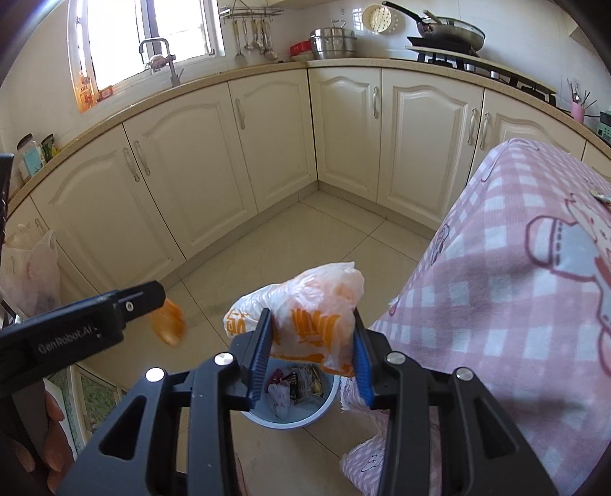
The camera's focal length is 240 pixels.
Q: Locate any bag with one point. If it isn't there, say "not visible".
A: <316, 305>
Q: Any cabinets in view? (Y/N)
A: Y
